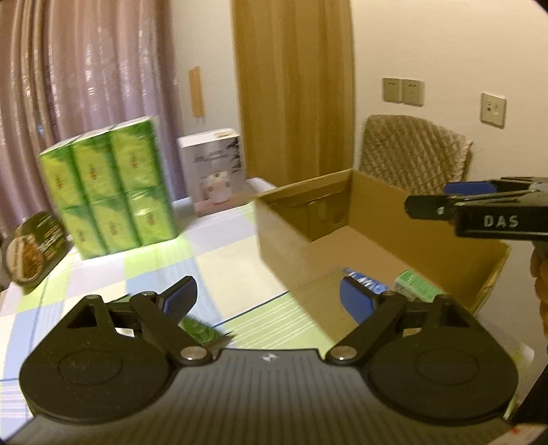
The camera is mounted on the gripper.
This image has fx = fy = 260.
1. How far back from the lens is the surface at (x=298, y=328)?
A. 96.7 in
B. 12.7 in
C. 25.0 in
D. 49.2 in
B. 12.7 in
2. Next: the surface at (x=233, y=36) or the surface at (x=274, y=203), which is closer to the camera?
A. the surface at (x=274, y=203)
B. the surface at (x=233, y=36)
A. the surface at (x=274, y=203)
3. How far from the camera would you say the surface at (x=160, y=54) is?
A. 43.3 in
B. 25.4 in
A. 43.3 in
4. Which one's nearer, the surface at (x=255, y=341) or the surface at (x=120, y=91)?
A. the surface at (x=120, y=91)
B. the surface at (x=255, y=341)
B. the surface at (x=255, y=341)
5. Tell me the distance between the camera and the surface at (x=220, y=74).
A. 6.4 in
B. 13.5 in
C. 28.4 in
C. 28.4 in
